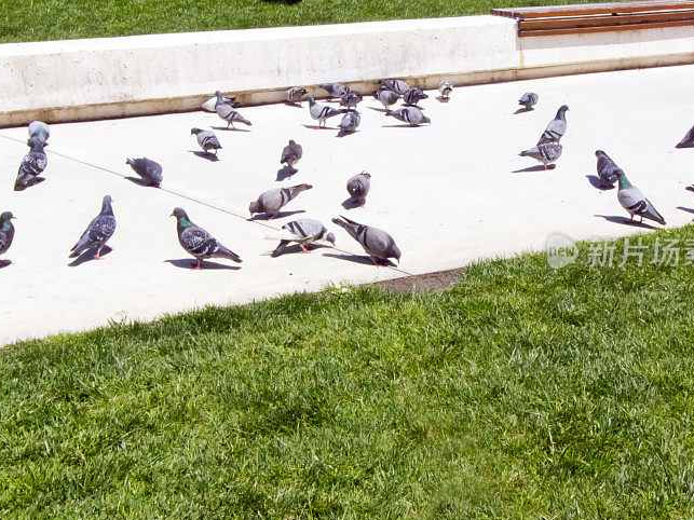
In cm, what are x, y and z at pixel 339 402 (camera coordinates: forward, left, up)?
(419, 4, -67)

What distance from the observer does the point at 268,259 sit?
6173mm

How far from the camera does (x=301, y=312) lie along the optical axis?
5.14m

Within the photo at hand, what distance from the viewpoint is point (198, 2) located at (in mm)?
14661

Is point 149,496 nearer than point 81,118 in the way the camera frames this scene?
Yes

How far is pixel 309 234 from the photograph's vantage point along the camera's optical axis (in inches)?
239

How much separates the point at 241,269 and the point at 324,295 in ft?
2.69

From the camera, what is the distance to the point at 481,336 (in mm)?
4823

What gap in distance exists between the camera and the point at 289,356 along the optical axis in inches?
182

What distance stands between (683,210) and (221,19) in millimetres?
8755

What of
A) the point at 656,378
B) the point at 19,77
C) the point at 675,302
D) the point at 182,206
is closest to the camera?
the point at 656,378

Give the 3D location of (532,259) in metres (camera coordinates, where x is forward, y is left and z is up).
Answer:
(5.86, -1.23, 0.00)

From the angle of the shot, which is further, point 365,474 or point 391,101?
point 391,101

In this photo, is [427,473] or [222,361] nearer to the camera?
[427,473]

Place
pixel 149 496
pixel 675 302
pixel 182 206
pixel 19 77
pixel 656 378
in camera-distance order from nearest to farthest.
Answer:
pixel 149 496 < pixel 656 378 < pixel 675 302 < pixel 182 206 < pixel 19 77

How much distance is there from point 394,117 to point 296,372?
6.22 m

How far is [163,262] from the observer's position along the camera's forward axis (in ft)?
20.1

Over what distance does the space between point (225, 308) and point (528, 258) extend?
6.72ft

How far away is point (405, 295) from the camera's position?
17.7ft

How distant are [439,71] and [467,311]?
7.22m

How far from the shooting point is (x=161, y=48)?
1030cm

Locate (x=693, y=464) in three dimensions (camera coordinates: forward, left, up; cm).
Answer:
(364, -142, -84)

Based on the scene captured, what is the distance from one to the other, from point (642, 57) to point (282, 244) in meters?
8.57
